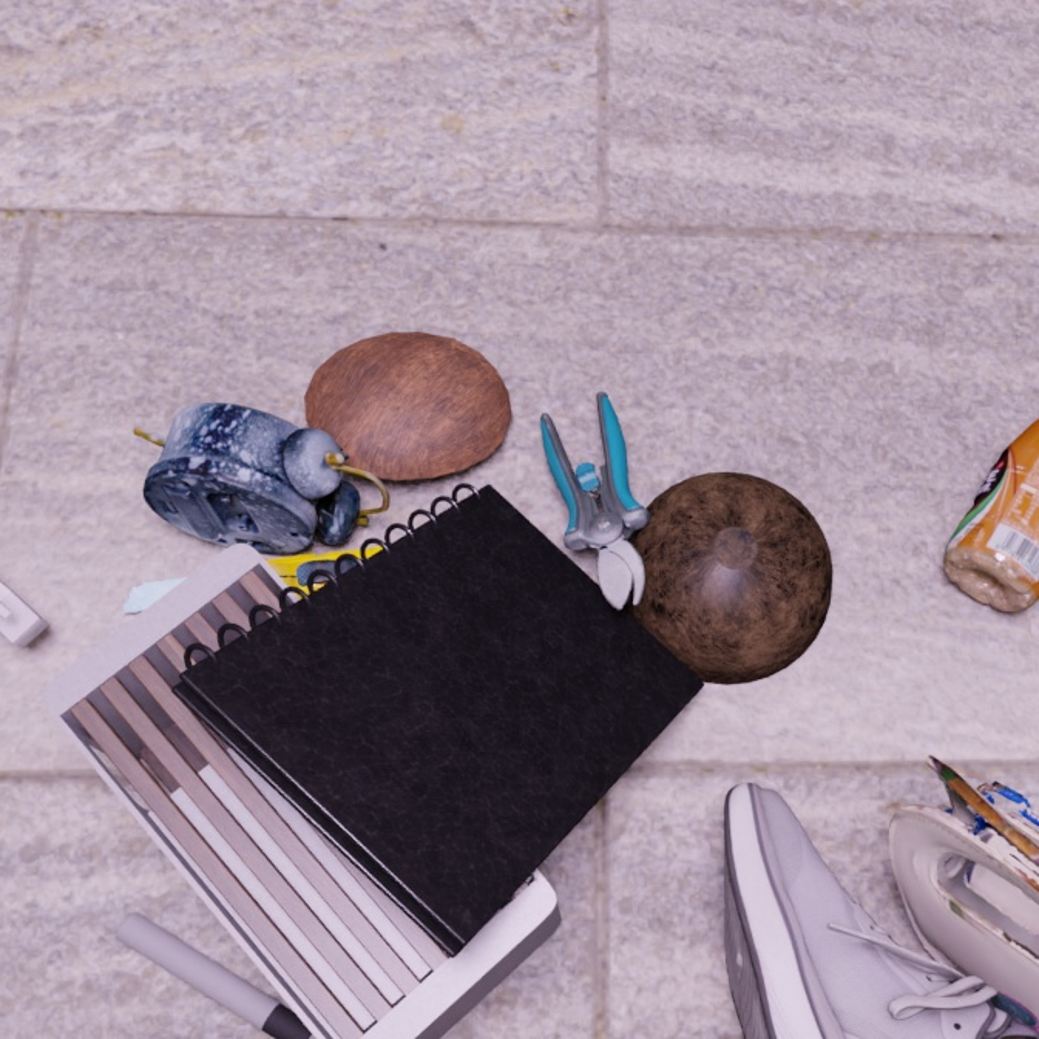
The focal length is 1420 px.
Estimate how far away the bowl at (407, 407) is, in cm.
79.1
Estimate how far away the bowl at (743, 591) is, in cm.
77.5
